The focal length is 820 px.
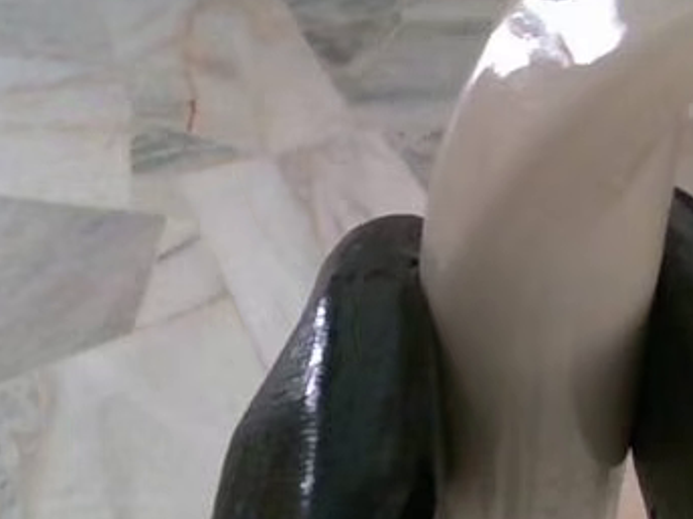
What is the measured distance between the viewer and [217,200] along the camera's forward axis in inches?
45.28

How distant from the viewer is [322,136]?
124.6 centimetres

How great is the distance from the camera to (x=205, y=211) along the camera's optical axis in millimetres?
1135

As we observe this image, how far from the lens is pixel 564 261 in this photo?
63 millimetres

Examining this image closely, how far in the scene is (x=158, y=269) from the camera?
106.4cm

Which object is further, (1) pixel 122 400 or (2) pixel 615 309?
(1) pixel 122 400

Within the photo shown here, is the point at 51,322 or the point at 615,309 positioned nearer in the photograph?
the point at 615,309

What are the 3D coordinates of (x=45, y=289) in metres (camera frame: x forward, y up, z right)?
(1.044, -0.036, -0.365)

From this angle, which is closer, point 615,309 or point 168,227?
point 615,309

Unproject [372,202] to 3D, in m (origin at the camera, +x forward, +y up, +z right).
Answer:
(1.146, 0.080, 0.039)

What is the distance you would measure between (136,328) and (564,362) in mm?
973

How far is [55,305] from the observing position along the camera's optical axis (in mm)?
1026

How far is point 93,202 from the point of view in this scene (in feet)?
3.77

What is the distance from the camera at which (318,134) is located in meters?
1.25

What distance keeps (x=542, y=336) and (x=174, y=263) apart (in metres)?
1.03

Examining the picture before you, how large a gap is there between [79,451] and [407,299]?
897mm

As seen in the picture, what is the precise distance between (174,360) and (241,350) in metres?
0.08
